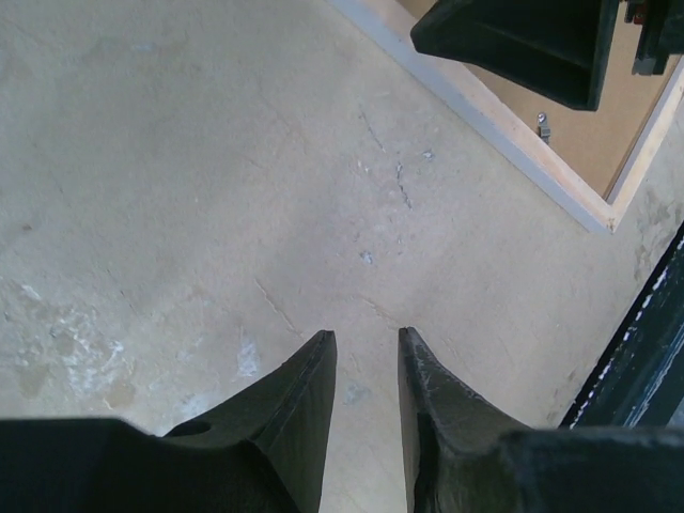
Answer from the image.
Q1. Checking: how far is the spot at (x=306, y=91) from my camera right now (cm)?
A1. 24.3 cm from the camera.

Q2. Checking: how far is the spot at (x=440, y=263) from my camera right now (cm)?
A2. 28.8 cm from the camera.

Q3. Checking: how far is the spot at (x=491, y=273) from my camera right now (cm)?
A3. 30.3 cm from the camera.

Q4. Checking: how far is the spot at (x=40, y=222) from my camera right now (cm)?
A4. 21.5 cm from the camera.

